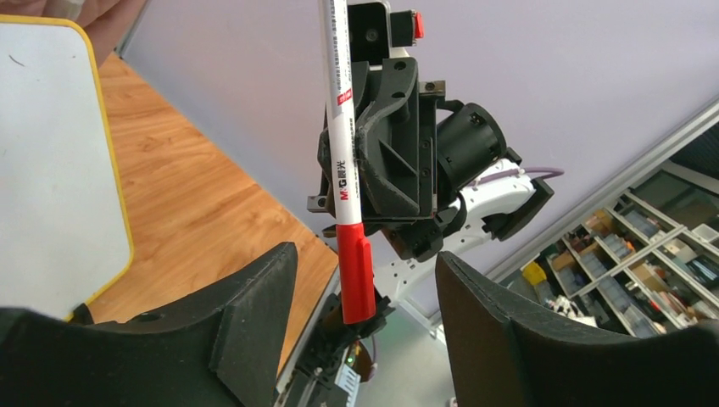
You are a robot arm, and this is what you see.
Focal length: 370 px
(1) So how far away from us is the surface at 593,264 in this picture? (in centimeters)
Solution: It's roughly 526 cm from the lens.
(2) So how far away from us is the surface at 650,252 in this picture? (in centimeters)
Solution: It's roughly 455 cm from the lens.
(3) So how far away from us is the surface at 553,20 in this picture? (in centimeters)
Solution: It's roughly 67 cm from the lens.
(4) So how far away from us is the surface at 30,205 in this picture? (in centimeters)
Solution: It's roughly 31 cm from the lens.
